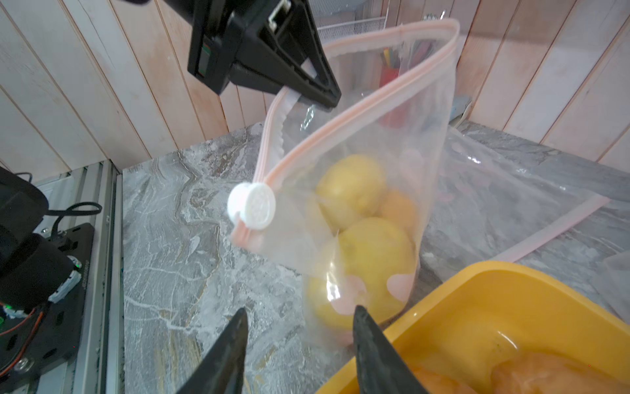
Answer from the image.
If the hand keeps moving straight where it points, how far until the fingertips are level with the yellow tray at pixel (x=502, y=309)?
72 mm
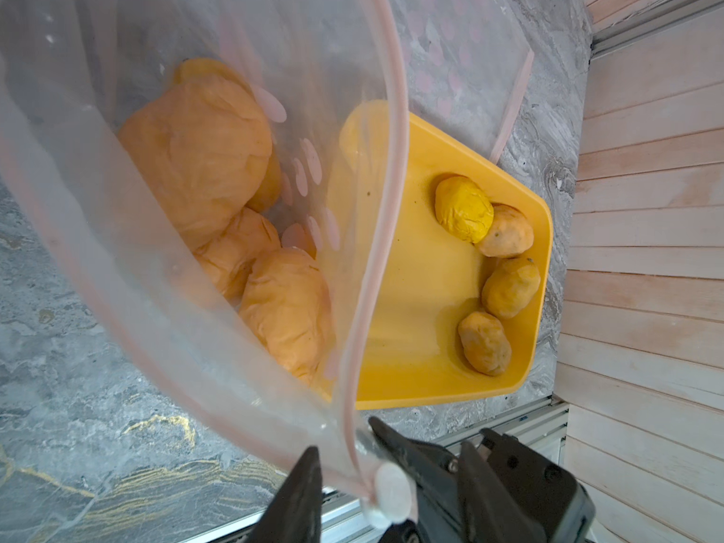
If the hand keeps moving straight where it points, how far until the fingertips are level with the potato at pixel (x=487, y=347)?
263 mm
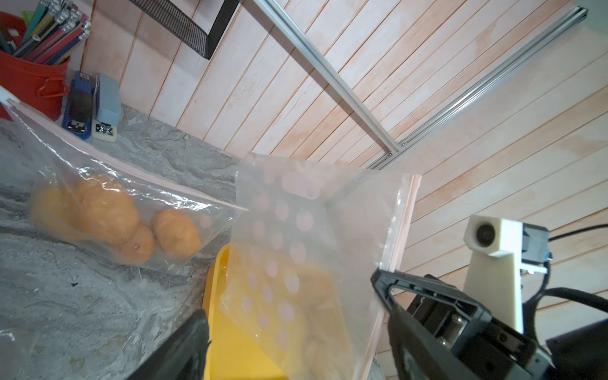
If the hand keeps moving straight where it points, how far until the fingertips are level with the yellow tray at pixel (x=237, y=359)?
148 mm
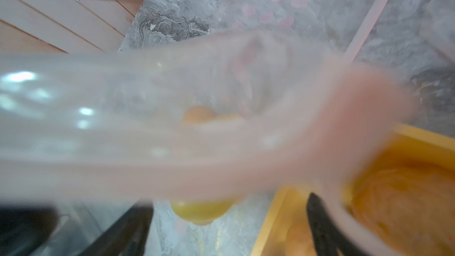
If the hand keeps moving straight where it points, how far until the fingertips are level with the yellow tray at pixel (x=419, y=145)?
44 mm
